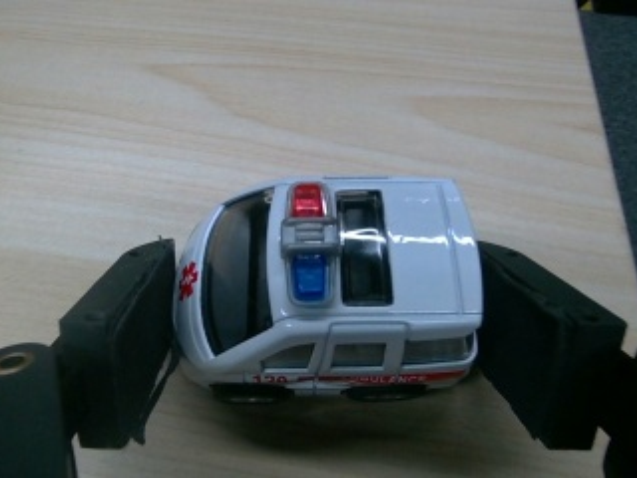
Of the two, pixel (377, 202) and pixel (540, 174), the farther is pixel (540, 174).
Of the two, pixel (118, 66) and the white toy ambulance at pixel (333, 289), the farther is pixel (118, 66).
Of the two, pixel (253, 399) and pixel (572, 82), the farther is pixel (572, 82).
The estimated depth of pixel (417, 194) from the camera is 8 cm.
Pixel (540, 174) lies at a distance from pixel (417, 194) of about 7 cm.
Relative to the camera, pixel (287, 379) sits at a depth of 8 cm.
